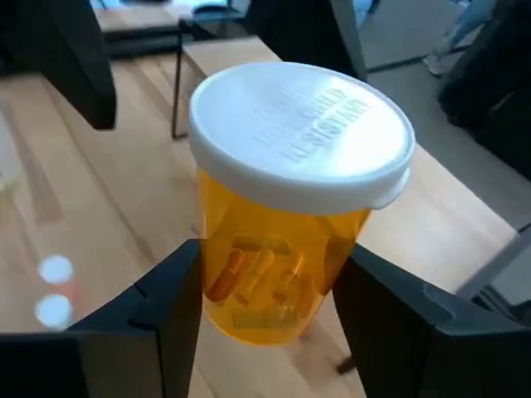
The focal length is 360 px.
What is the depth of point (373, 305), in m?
0.078
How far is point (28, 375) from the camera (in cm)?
3.5
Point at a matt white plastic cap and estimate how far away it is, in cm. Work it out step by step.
Pixel: (303, 139)
Edges: (190, 116), (409, 160)
Size in pixels = √((409 - 190)² + (160 - 116)²) = 223 px
True size ≈ 3.9 cm
Distance from the camera = focal length × true size / size in pixels = 360 × 3.9 / 223 = 6.3 cm
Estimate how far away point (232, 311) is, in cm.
8.9
